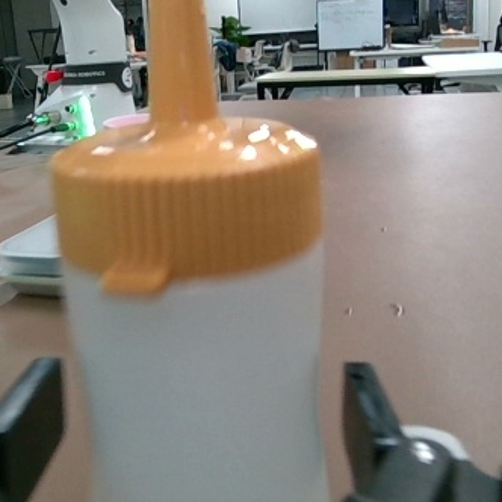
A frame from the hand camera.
Q: Distance from the end of the fingers to the bottle near x=189, y=257, please. Report lengths in cm. No need to be exact.
A: My estimate: 8cm.
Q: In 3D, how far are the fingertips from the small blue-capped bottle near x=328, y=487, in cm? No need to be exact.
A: There isn't a small blue-capped bottle in this view.
